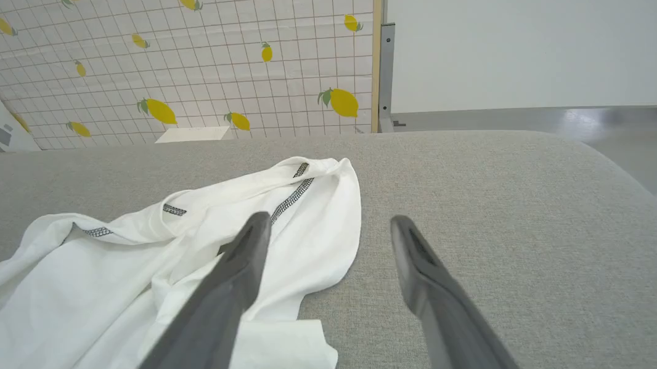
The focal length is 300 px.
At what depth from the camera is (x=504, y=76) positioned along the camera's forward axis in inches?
38.86

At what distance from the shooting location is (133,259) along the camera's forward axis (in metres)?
0.257

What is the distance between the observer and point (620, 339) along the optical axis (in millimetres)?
199

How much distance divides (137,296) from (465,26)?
3.398 feet

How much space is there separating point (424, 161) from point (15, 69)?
1.281 metres

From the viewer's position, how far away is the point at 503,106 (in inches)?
41.28

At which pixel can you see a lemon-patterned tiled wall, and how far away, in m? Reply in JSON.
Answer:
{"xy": [171, 66], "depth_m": 0.874}

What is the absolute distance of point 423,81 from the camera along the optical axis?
1.018m

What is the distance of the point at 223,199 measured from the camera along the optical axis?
0.955 feet

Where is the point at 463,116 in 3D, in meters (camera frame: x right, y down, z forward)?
(0.475, -0.239, 1.084)

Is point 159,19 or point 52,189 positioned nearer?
point 52,189

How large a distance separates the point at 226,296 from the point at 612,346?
0.260m

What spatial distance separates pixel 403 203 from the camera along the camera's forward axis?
1.013 feet

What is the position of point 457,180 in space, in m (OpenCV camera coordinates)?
(0.142, -0.004, 0.337)

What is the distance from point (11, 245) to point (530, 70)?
1.256 meters

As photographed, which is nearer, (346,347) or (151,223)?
(346,347)

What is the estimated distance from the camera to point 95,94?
3.102ft
